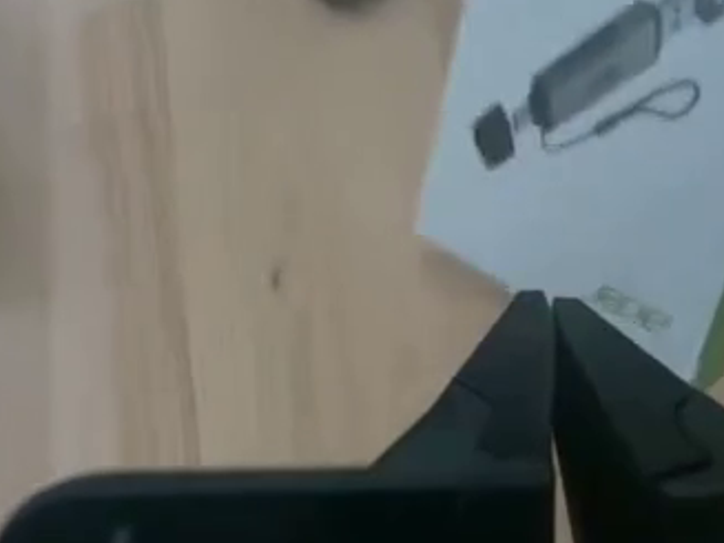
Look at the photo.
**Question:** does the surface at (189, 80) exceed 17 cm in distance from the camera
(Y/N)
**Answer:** Y.

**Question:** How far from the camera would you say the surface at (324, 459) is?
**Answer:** 19.7 cm.

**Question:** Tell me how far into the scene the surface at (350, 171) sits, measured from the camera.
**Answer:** 22.0 cm.

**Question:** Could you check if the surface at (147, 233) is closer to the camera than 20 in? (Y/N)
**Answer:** Y.

